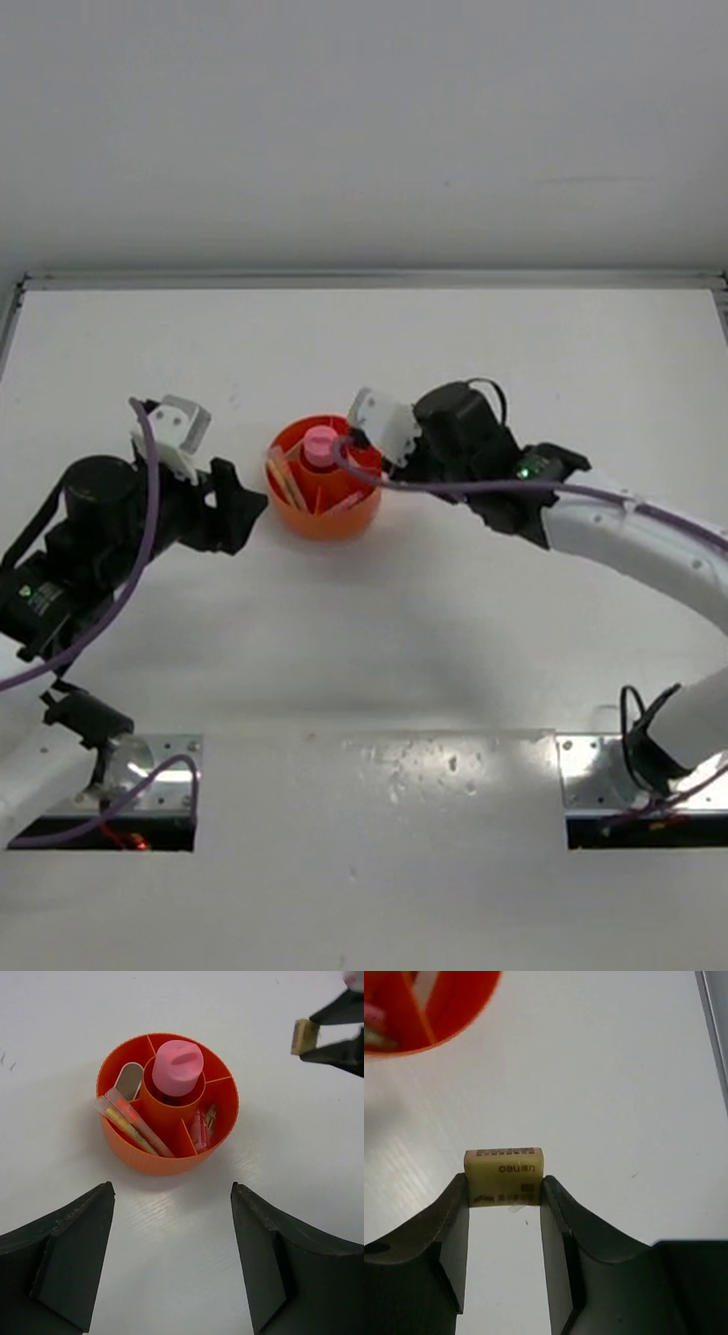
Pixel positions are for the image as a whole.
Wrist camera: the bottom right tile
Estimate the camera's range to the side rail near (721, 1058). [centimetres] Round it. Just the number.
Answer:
50
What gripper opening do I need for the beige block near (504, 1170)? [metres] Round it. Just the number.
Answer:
0.03
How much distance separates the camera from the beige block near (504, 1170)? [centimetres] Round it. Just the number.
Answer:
14
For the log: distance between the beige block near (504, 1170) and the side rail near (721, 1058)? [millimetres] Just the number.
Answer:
486
